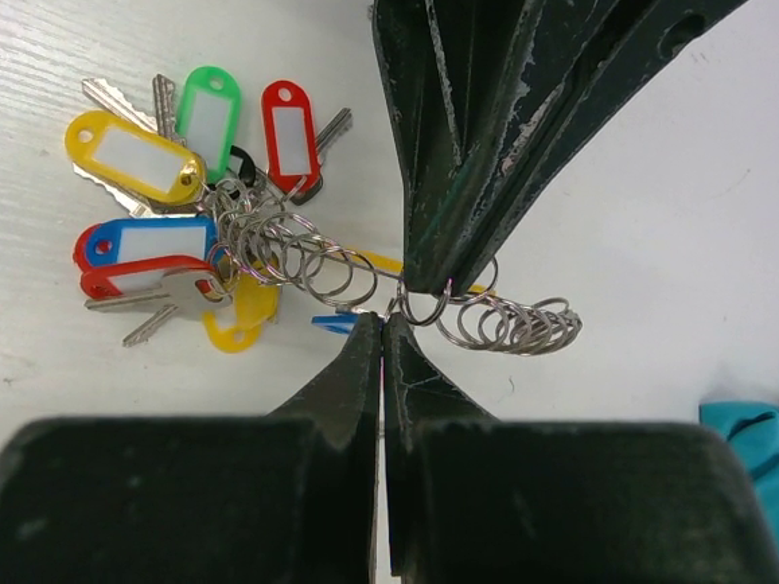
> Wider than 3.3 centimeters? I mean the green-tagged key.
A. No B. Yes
A
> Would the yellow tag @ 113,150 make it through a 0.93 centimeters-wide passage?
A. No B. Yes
A
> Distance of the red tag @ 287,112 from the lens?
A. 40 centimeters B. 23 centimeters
B
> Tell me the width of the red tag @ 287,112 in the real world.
2 centimeters
